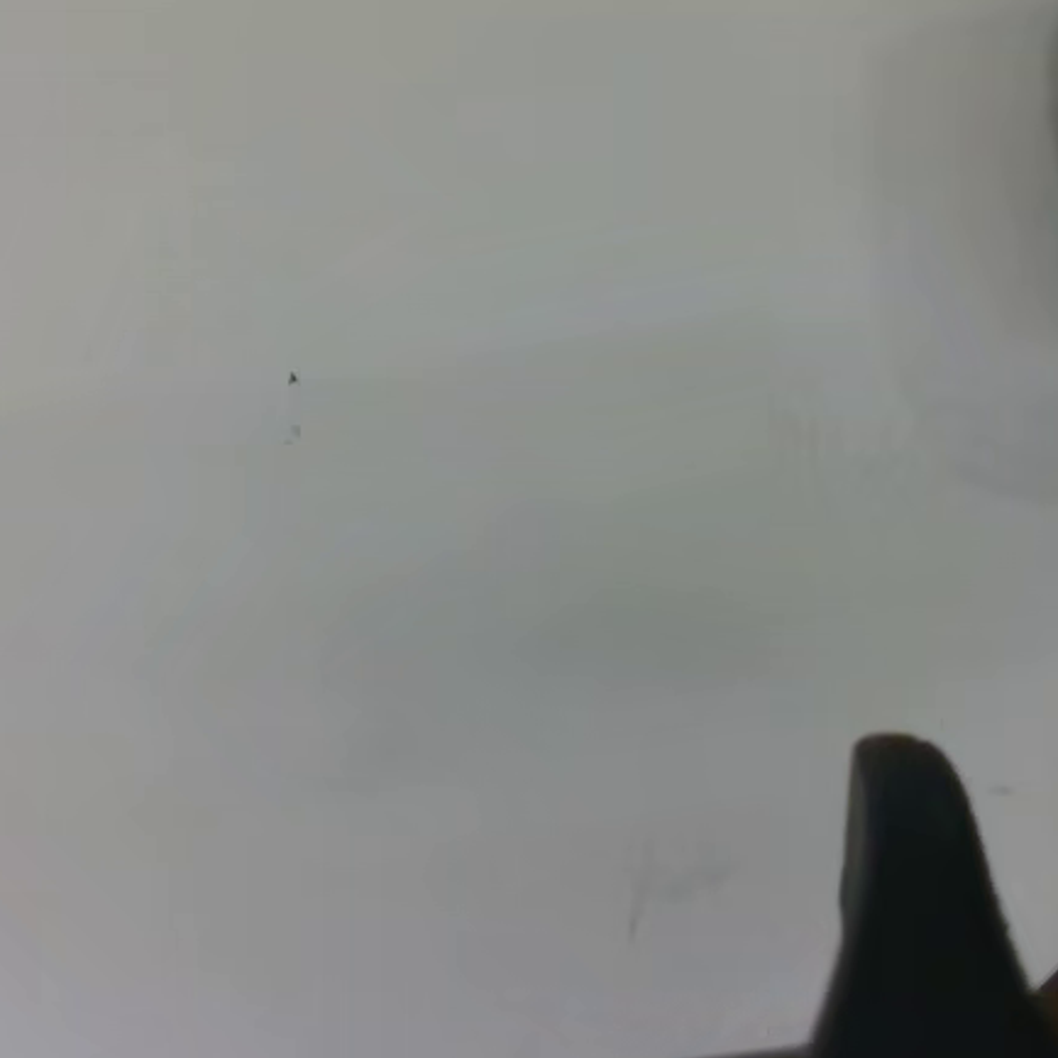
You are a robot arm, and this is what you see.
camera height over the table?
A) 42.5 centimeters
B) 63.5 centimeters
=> A) 42.5 centimeters
